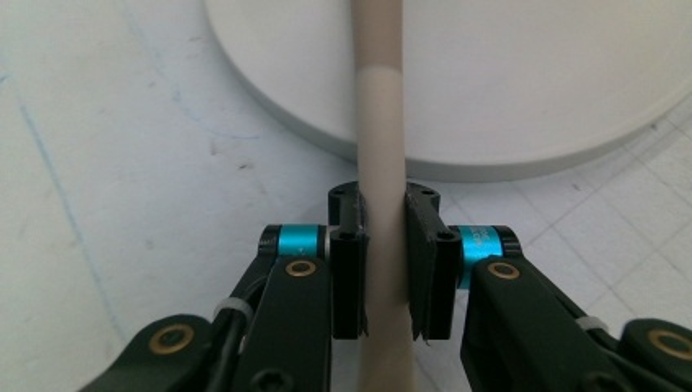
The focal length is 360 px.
Of the spot at pixel (87,216) and the wooden stick at (381,154), the one in front from the camera's view is the wooden stick at (381,154).
For the spot at pixel (589,120) versus the spot at pixel (330,276), the deeper object is the spot at pixel (589,120).
The direct distance between the spot at pixel (87,216) and the wooden stick at (381,154) works out to 10.7 centimetres.
The spot at pixel (152,129) appears at a camera distance of 13.5 centimetres.
The estimated depth of the spot at pixel (227,22) from the camera is 13.8 centimetres.
The distance from the spot at pixel (152,129) to the spot at pixel (330,276) is 10.5 centimetres.
Seen from the camera, the spot at pixel (648,131) lies at a depth of 12.2 centimetres.
